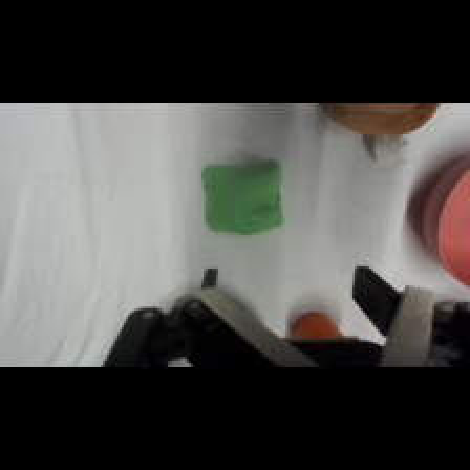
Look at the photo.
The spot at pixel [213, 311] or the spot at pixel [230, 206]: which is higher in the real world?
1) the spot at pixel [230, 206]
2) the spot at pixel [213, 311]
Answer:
2
